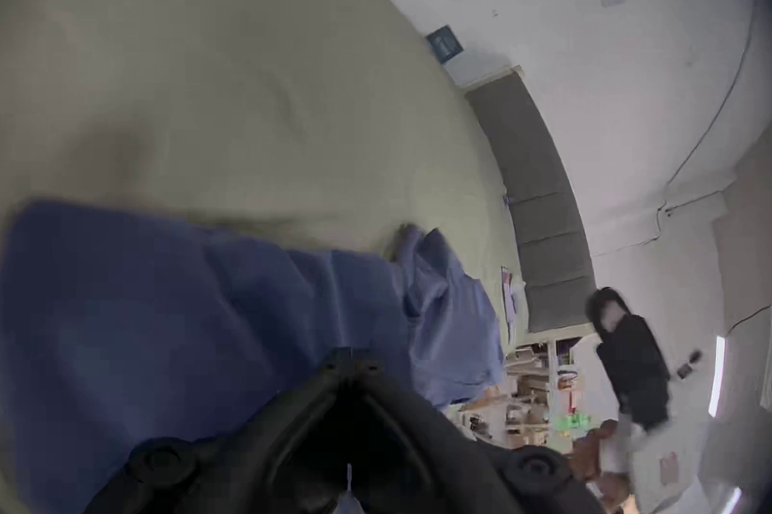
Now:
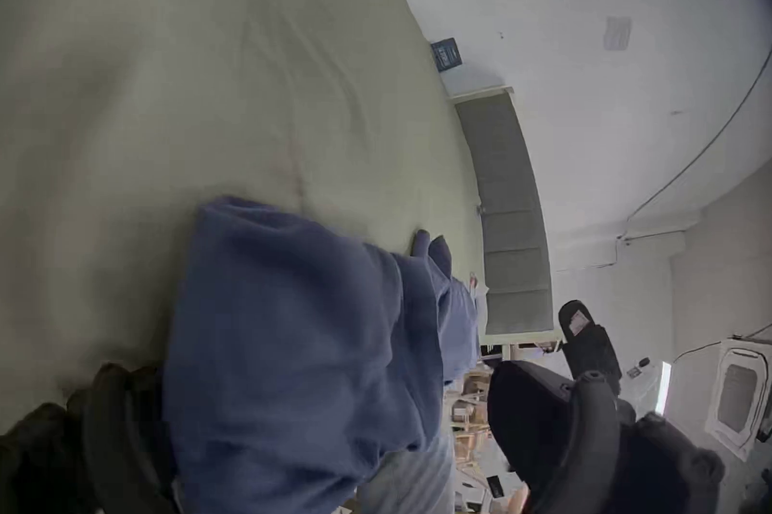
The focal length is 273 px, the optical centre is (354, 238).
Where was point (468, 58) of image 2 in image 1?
[468, 44]
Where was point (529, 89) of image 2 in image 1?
[537, 64]
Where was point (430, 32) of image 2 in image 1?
[423, 24]
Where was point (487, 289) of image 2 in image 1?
[524, 283]
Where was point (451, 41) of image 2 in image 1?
[446, 29]
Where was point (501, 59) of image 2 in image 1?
[502, 38]
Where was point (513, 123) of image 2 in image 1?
[528, 103]
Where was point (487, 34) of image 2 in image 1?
[480, 14]
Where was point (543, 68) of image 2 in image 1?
[547, 40]
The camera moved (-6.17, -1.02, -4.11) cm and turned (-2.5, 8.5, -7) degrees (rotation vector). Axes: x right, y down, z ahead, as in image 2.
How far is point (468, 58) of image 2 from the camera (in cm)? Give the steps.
In image 1: (468, 44)
Lens distortion: too large to triangulate
Depth by eye ≈ 101.8 cm
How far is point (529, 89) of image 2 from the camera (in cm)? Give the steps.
In image 1: (537, 64)
Lens distortion: too large to triangulate
Depth by eye ≈ 113.2 cm
